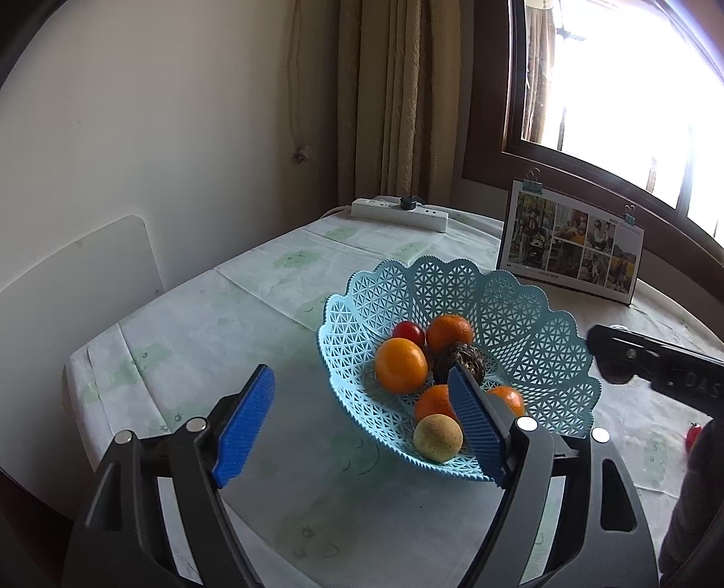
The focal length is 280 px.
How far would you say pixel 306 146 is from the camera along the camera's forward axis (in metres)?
0.727

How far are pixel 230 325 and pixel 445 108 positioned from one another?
29.71 inches

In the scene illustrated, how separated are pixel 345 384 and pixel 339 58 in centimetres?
87.7

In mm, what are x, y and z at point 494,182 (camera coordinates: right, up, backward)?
(418, 353, -741)

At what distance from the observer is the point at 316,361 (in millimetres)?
227

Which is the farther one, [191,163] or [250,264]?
[191,163]

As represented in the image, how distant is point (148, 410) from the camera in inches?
6.31

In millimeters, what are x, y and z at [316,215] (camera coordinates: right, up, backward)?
(-141, 265, -876)

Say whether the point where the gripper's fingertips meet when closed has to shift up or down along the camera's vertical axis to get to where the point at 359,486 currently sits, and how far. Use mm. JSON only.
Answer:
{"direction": "down", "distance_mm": 81}

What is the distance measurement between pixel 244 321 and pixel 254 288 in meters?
0.061

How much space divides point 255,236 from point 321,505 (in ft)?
2.330

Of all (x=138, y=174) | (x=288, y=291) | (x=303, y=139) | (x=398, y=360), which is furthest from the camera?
(x=303, y=139)

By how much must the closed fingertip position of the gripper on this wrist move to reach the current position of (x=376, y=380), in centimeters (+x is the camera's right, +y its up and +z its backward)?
(1.3, -2.8, -7.1)

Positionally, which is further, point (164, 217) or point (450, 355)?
point (164, 217)

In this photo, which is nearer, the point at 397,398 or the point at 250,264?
the point at 397,398

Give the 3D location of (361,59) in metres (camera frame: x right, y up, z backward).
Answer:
(0.005, 0.701, -0.598)

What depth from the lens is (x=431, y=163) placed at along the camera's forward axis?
2.361 ft

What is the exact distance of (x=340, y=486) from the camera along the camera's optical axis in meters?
0.140

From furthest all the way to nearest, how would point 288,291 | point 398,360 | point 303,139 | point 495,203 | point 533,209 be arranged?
point 495,203 → point 303,139 → point 533,209 → point 288,291 → point 398,360

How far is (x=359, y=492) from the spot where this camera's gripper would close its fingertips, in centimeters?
8.3

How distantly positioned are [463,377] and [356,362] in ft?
0.367

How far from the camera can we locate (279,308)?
28.4 centimetres

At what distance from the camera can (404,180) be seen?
73.5 centimetres

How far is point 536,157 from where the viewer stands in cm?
69.1

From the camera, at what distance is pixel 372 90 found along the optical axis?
2.119ft

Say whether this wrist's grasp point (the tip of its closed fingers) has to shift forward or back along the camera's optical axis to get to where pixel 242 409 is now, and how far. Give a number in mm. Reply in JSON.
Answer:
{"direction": "back", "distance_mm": 51}
